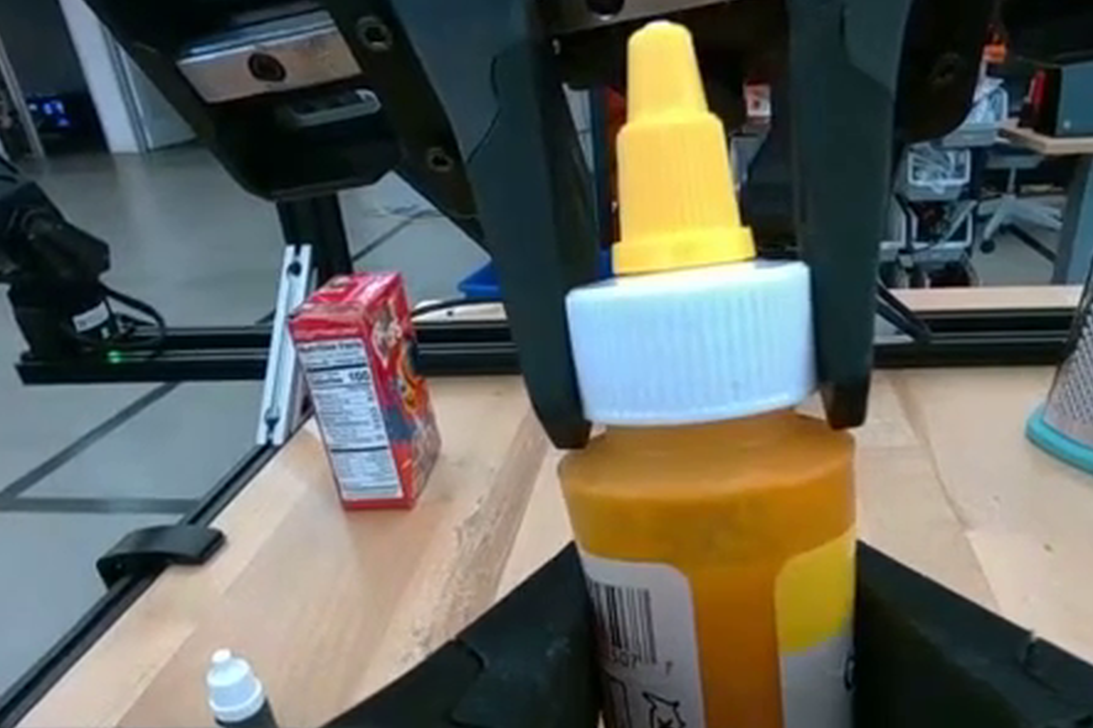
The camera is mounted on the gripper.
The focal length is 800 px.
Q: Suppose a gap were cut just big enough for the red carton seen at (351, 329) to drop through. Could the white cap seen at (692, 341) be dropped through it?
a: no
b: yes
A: b
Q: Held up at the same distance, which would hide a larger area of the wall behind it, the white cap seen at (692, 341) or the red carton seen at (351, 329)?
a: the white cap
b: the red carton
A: b
